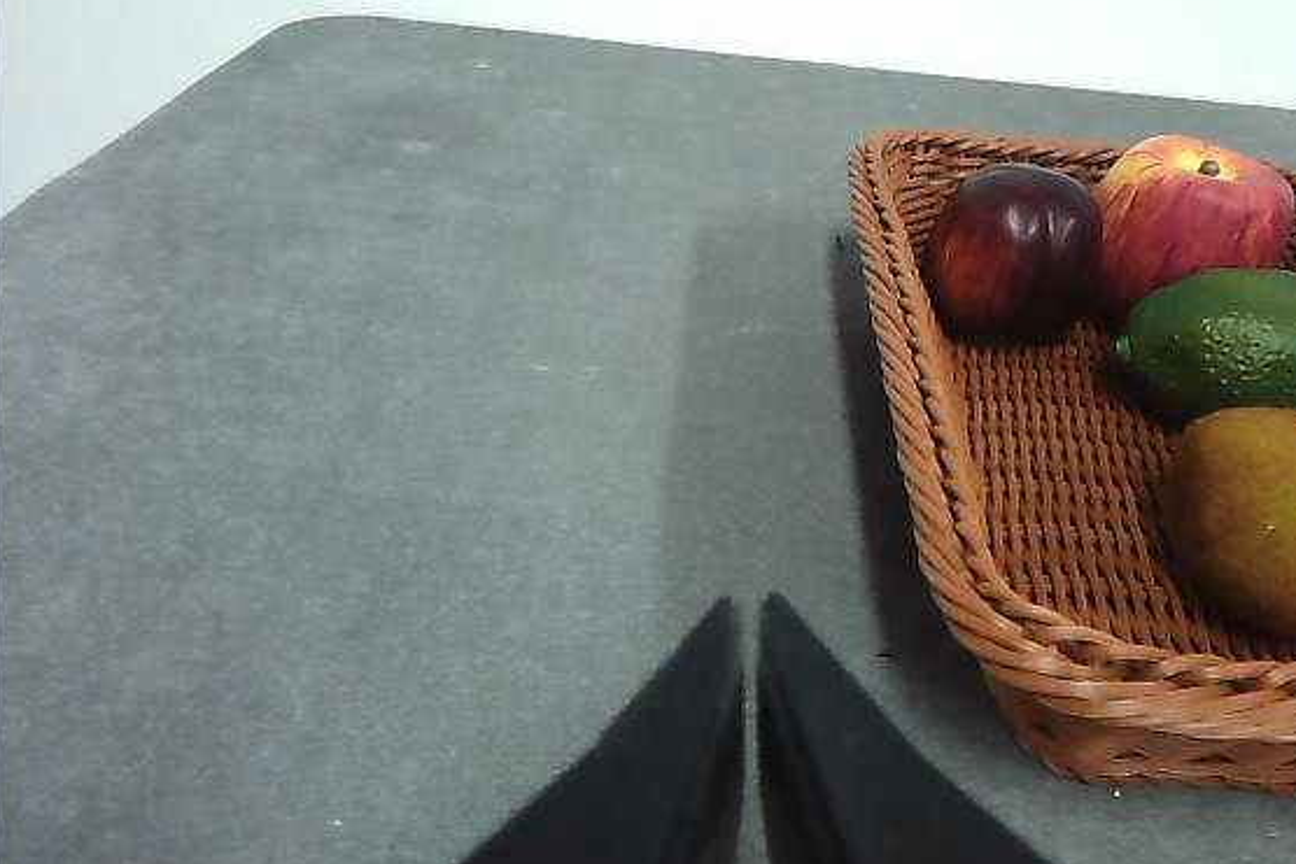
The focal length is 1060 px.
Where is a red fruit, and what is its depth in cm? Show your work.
Position in the image: (1010, 250)
Endpoints: (1010, 164), (1010, 336)
Apparent span = 336 − 164 = 172 px
True span ≈ 6.2 cm
Depth = focal length × true span / apparent span = 1060 × 6.2 / 172 = 38.2 cm
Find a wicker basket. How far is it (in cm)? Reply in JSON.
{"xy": [1120, 681], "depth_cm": 19.7}
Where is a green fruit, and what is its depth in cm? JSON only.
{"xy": [1224, 336], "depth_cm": 32.9}
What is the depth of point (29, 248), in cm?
40.4
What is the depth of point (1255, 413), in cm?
28.8
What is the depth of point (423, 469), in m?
0.316
